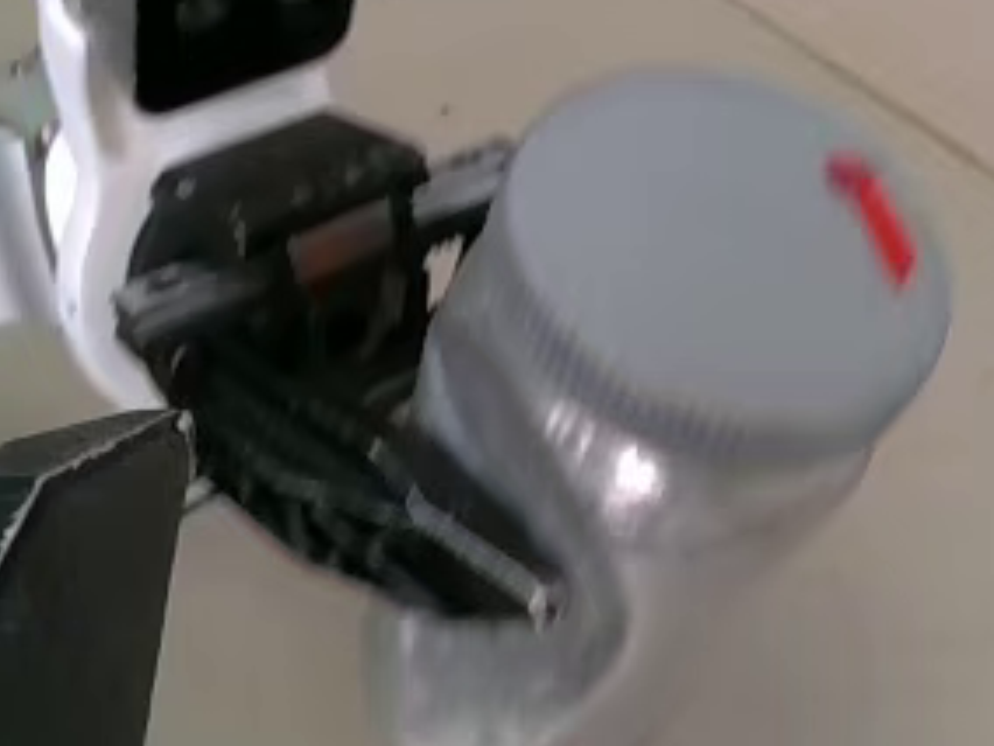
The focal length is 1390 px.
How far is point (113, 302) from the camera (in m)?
0.223
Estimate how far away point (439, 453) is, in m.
0.187
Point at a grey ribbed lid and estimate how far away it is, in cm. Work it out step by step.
Position in the image: (677, 253)
Opposite edges: (507, 175), (935, 359)
Size in pixels = √((935 - 507)² + (359 - 175)²) = 466 px
Real size ≈ 5.3 cm
Depth = focal length × real size / size in pixels = 1390 × 5.3 / 466 = 15.8 cm
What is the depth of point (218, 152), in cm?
23.3
